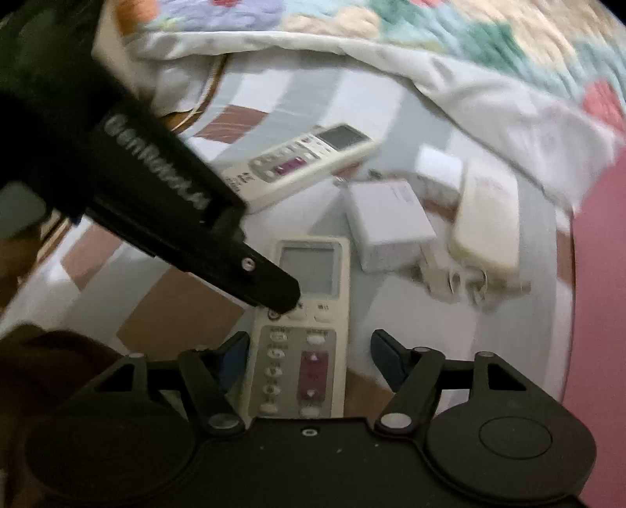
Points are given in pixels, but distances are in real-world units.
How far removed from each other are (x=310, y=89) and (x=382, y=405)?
0.326 meters

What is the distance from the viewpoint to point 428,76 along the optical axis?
225 mm

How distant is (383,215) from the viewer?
17.9 cm

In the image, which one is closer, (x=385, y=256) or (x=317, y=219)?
(x=385, y=256)

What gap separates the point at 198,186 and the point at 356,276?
140mm

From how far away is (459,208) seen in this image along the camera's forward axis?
0.199 m

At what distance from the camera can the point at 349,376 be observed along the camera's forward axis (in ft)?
0.514

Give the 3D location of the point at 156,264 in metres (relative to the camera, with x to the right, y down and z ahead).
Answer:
(-0.119, -0.006, 0.206)

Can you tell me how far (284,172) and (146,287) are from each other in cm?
14.1

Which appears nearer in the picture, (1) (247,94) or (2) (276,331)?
(2) (276,331)

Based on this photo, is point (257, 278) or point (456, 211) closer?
point (257, 278)

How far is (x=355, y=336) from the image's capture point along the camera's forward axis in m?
0.169

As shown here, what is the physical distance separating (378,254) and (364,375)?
7.3 cm

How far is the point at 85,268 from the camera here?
0.688 feet

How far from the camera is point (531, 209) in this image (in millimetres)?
215

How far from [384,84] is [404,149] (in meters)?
0.084

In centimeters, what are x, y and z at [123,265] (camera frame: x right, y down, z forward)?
(-15.5, -0.5, 20.8)

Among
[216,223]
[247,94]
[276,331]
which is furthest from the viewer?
[247,94]

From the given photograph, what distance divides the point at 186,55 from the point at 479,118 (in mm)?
354

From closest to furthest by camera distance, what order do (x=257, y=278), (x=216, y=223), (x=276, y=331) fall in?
(x=216, y=223)
(x=257, y=278)
(x=276, y=331)

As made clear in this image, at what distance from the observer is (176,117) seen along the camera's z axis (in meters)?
0.351

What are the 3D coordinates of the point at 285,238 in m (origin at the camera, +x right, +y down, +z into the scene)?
(-0.015, -0.021, 0.184)

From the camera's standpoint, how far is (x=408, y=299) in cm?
17.9
